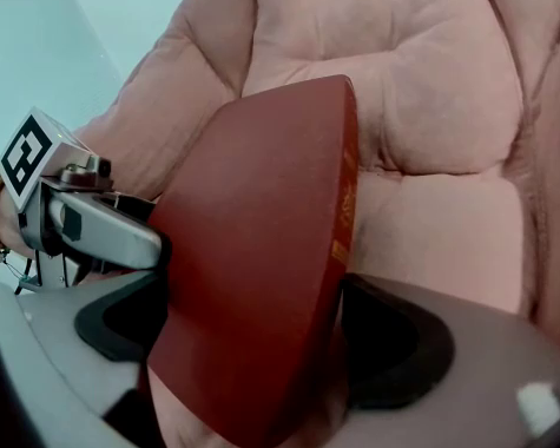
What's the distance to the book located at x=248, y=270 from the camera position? Maybe 9.0 centimeters.
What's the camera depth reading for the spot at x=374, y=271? 13.3 centimeters.
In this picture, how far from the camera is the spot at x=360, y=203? Roughly 17.0 centimeters.
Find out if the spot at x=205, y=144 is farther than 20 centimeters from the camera no
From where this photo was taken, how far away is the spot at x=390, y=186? 16.0 centimeters, roughly.
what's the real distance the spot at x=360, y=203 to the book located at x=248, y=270 It's about 13.1 centimeters.
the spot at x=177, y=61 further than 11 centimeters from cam yes
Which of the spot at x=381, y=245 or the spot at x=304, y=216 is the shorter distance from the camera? The spot at x=304, y=216, it seems.
